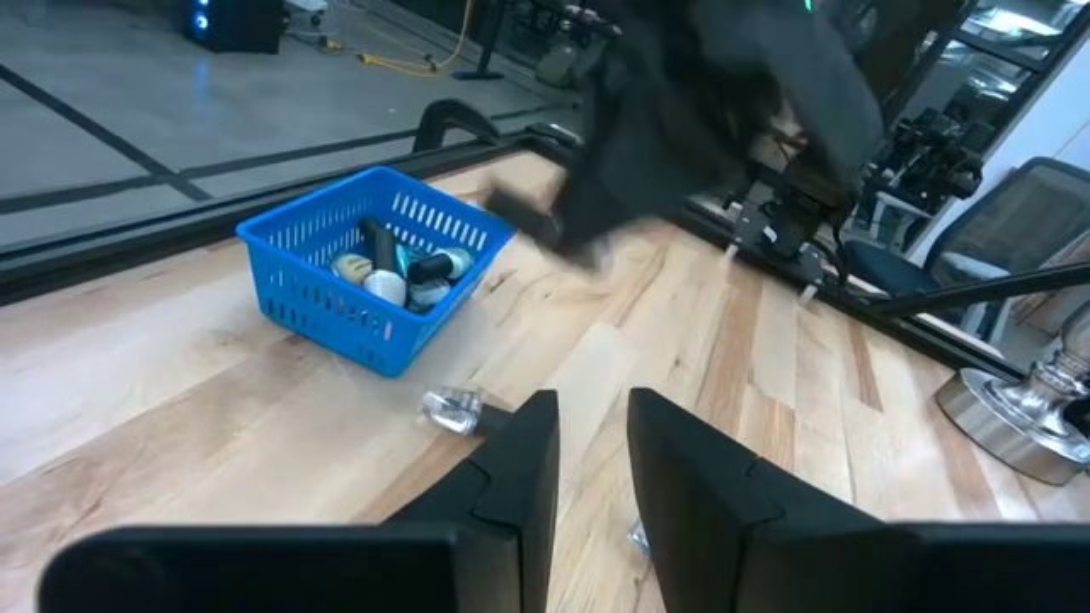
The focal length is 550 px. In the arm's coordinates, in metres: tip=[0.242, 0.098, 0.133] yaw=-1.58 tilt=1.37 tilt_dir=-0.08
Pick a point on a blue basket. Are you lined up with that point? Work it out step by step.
Blue basket: pixel (304, 232)
Going straight down, the gripper lands: below the image
Error right in the image ≈ -0.130 m
Error up in the image ≈ 0.228 m
Image right, in the arm's axes = (cos(yaw), sin(yaw)) = (cos(-1.58), sin(-1.58)) = (-0.009, -1.000)
Image up, in the arm's axes = (-sin(yaw), cos(yaw)) = (1.000, -0.009)
Move = error right * image right + error up * image up = -0.130 * (-0.009, -1.000) + 0.228 * (1.000, -0.009) = (0.229, 0.128) m
Goal = tip + move = (0.242, 0.098) + (0.229, 0.128) = (0.471, 0.226) m
Distance to move = sqrt(0.229^2 + 0.128^2) = 0.262 m
Lined up (within 0.02 m)? 0.262 >= 0.02, so no
